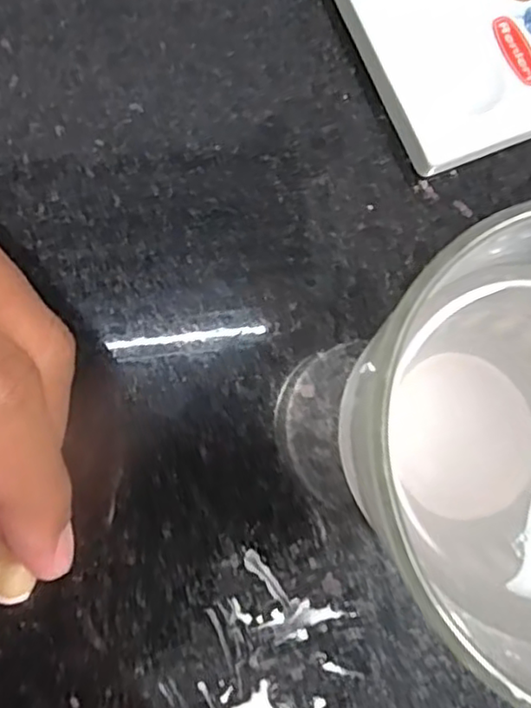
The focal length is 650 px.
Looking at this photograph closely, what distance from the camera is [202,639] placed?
171 millimetres

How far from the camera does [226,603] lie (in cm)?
17.2

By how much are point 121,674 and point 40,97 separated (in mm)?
154

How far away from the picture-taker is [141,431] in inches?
6.91

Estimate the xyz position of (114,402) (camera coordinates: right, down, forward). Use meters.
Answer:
(-0.039, 0.012, 0.176)

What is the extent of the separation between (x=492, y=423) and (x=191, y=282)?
3.36 inches

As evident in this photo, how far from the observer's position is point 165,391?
0.176 metres

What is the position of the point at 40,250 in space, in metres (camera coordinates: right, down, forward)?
(-0.062, -0.029, 0.179)

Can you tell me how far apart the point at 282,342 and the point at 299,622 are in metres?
0.068

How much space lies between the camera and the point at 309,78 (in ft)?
0.609

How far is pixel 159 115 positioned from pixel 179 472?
10.0 centimetres

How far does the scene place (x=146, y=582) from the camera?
17.2cm

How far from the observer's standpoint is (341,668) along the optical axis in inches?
6.76

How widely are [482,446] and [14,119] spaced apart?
154 mm

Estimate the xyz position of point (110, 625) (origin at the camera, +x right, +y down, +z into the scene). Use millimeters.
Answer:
(-37, 64, 171)

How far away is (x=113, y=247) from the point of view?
180mm

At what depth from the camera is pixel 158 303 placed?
0.179m

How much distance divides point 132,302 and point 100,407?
2.9cm
